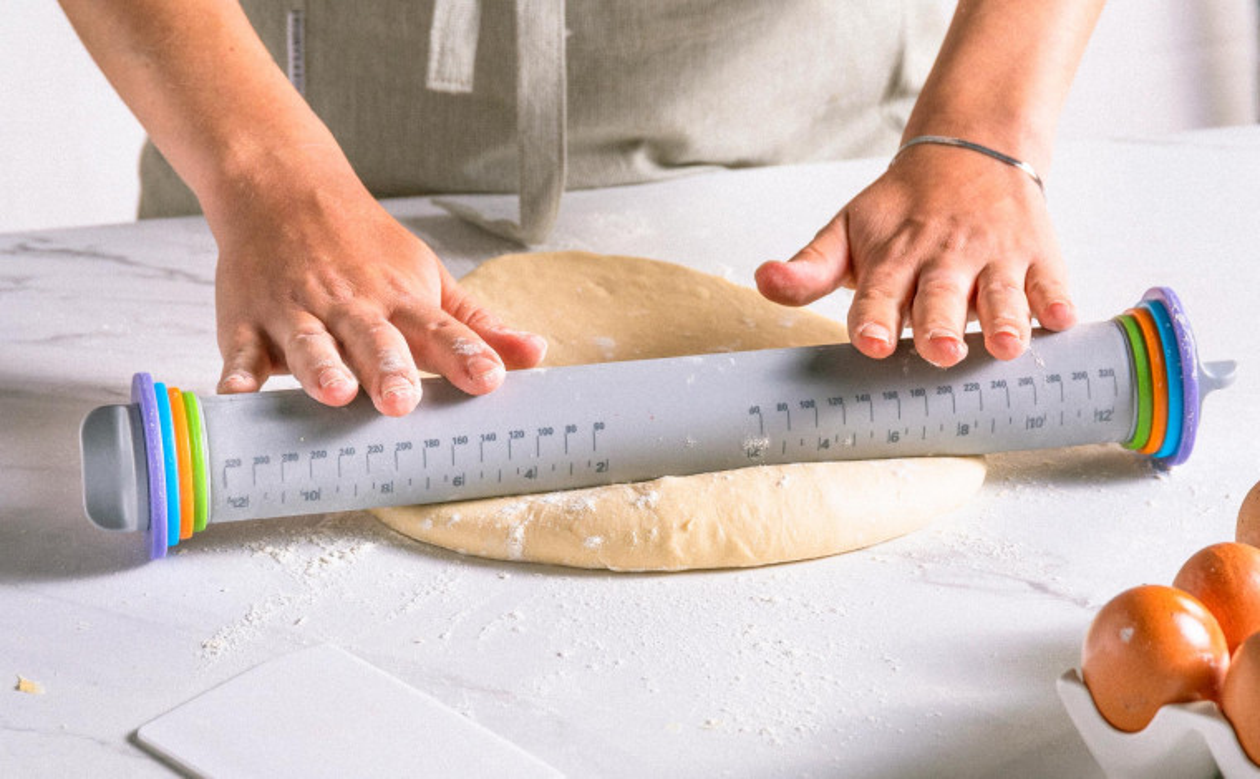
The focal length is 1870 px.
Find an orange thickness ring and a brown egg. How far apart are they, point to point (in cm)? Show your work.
Orange thickness ring: pixel (183, 463), depth ≈ 67.0 cm
Brown egg: pixel (1151, 655), depth ≈ 54.0 cm
Offset in the image plane ≈ 31.5 cm
Depth offset = 67.0 - 54.0 = 13.0 cm
Total distance = √(offset in the image plane² + depth offset²) = √(31.5² + 13.0²) = 34.1 cm
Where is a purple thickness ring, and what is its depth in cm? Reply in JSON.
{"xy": [153, 459], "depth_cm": 66.3}
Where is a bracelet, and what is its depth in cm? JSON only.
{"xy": [975, 148], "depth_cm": 83.2}
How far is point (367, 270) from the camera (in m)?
0.757
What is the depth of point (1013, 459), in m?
0.765
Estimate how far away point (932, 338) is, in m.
0.720
